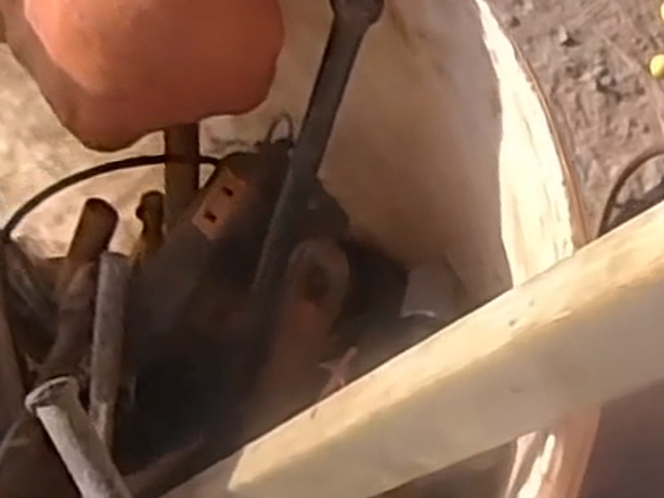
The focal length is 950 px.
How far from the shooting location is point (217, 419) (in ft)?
1.330

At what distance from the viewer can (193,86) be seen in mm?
302

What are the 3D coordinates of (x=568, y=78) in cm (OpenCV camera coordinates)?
(15.7, -11.3, 62.2)

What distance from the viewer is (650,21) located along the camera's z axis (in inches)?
24.68

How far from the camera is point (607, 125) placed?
606mm

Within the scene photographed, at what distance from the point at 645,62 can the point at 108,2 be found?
1.456ft

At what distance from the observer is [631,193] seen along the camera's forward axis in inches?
23.01

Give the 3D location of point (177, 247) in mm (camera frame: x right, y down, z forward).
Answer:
(-62, 0, 427)

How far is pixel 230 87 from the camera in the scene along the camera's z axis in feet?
1.010

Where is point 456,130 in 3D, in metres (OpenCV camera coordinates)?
(0.043, -0.039, 0.320)

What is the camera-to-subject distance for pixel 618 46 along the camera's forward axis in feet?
2.051

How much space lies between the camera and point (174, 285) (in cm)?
42.5

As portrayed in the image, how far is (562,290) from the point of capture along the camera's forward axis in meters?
0.163
